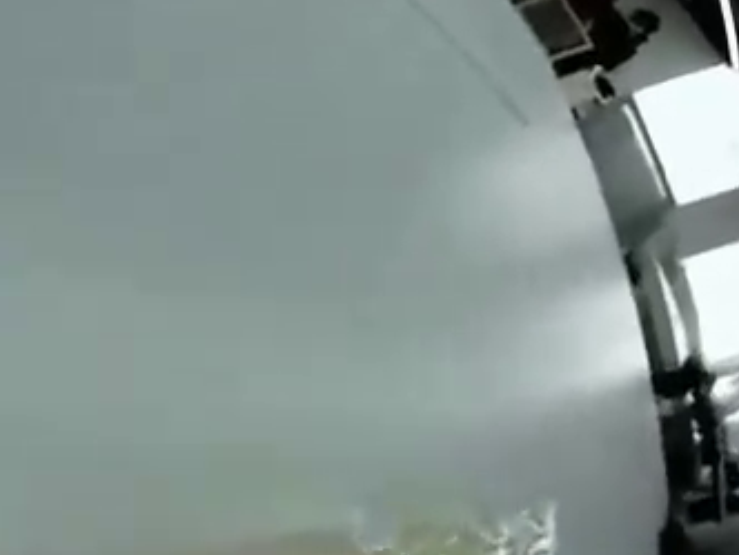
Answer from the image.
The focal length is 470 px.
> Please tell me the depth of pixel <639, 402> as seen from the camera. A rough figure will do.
~0.55 m
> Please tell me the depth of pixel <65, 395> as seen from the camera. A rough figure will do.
~0.08 m
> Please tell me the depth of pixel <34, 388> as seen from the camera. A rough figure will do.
~0.08 m
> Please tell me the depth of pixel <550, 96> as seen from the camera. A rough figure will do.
~0.74 m
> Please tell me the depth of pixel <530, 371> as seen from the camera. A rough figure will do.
~0.27 m
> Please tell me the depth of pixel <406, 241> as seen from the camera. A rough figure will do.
~0.21 m
